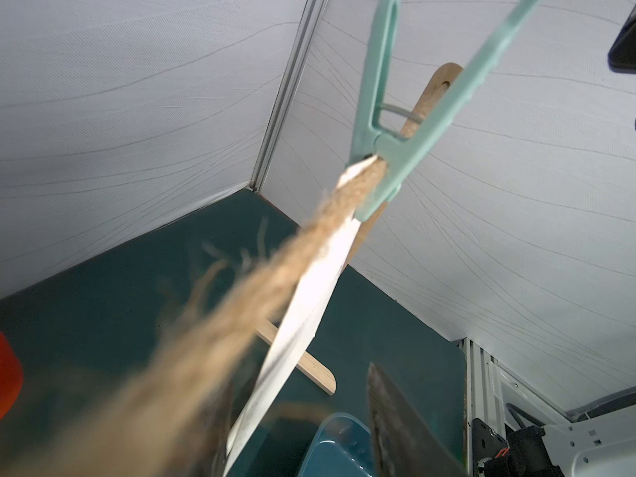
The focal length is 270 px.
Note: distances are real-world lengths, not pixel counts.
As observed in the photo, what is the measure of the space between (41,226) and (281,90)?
21.82 inches

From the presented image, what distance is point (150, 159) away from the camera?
1.448ft

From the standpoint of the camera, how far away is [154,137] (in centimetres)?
42.2

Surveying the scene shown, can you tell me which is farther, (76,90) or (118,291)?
(118,291)

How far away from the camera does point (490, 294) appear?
2.199 ft

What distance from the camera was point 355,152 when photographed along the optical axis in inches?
3.64

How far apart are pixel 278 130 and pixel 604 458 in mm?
816

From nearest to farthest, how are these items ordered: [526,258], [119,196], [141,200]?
1. [119,196]
2. [141,200]
3. [526,258]

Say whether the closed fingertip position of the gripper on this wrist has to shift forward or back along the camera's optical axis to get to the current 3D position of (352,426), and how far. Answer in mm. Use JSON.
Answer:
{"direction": "forward", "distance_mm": 306}

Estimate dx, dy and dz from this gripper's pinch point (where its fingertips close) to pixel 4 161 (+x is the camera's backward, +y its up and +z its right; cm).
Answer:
(-16.9, 12.7, -33.8)

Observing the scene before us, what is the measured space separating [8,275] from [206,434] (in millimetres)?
490

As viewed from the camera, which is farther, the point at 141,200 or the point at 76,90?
the point at 141,200

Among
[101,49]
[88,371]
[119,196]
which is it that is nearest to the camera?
[101,49]

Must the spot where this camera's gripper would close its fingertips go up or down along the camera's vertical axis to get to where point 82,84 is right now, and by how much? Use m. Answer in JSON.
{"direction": "up", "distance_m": 0.217}

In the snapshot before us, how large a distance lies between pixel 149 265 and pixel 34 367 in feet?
0.660

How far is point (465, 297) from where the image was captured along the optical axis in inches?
27.54

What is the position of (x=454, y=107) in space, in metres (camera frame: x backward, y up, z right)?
(-0.084, 0.038, 0.042)

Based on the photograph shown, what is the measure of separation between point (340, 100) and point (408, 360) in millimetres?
582

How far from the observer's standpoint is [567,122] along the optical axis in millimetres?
487

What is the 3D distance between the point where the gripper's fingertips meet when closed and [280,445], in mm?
382

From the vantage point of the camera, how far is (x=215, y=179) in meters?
0.649

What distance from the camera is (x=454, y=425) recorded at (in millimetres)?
548

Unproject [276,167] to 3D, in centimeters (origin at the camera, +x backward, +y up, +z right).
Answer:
(-79.3, 20.3, -12.7)

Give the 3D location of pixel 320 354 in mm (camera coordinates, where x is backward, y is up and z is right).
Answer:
(-520, -208, 3)

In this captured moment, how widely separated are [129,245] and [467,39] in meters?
0.728

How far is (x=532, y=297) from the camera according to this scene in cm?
63.3

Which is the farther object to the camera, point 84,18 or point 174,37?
point 174,37
